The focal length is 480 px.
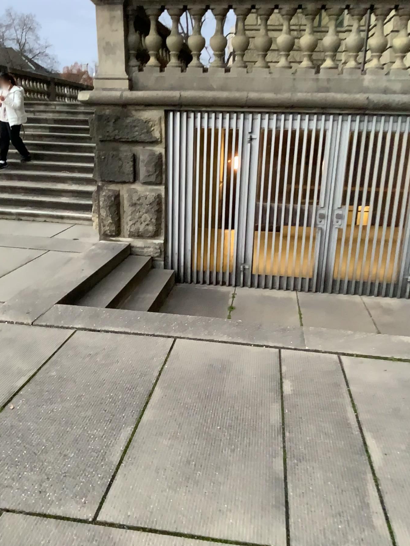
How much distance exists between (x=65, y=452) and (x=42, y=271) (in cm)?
284

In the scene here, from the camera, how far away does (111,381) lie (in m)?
2.89

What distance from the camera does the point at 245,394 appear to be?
2.81 m

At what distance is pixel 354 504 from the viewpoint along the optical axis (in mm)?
2027

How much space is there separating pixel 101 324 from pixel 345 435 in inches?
77.4

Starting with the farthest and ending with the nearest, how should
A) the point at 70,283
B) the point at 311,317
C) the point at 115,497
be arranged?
the point at 70,283, the point at 311,317, the point at 115,497

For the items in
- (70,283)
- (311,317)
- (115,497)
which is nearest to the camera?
(115,497)

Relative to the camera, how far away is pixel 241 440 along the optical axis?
7.90ft

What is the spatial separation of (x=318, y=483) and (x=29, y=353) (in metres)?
1.98

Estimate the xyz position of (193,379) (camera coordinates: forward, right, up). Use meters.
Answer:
(2.97, -0.07, -0.65)

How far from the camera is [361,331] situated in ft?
12.3

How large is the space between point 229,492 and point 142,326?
1.78 m

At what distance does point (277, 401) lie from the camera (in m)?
2.75

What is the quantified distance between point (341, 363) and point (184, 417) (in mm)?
1209

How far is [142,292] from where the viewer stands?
4.85 m

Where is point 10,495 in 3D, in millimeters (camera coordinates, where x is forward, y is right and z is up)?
(1979, -787, -901)

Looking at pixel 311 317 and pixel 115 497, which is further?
pixel 311 317

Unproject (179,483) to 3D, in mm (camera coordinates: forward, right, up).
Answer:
(2098, -110, -904)

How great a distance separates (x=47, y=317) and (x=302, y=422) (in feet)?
7.04

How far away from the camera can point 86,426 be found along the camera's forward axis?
2441mm

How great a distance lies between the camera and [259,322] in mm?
3866
